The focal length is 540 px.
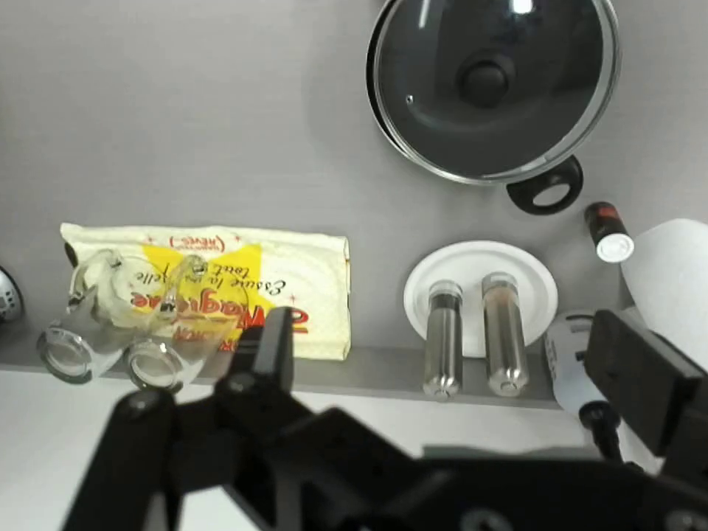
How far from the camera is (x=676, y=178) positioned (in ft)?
2.33

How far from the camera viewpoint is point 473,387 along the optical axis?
2.978ft

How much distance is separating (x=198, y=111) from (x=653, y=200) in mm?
641

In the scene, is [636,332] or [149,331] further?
[149,331]

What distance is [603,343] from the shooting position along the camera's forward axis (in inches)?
6.13

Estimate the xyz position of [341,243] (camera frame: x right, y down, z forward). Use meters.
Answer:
(-0.019, -0.035, 0.847)

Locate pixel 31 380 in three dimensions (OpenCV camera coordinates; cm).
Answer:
(-65.1, 23.2, 107.5)

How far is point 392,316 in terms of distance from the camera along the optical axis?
3.024ft

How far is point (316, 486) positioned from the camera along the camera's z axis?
9.1cm

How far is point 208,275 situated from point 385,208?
348 mm

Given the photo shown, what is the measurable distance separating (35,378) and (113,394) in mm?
190

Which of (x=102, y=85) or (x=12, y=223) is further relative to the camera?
(x=12, y=223)

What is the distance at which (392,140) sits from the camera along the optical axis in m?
0.65

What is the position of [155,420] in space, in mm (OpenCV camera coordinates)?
(-37, 29, 100)

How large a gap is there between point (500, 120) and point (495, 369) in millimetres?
318

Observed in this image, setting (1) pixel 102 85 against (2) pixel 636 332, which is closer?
(2) pixel 636 332

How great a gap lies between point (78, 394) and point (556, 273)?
0.90 metres

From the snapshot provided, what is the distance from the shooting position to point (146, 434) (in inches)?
3.82

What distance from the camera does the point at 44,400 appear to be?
3.402 feet

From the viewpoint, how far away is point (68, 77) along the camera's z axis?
78.9cm

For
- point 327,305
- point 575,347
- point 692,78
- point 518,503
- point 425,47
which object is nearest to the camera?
point 518,503

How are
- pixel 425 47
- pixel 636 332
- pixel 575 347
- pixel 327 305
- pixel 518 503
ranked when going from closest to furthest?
pixel 518 503
pixel 636 332
pixel 425 47
pixel 575 347
pixel 327 305

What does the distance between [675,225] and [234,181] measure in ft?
2.05
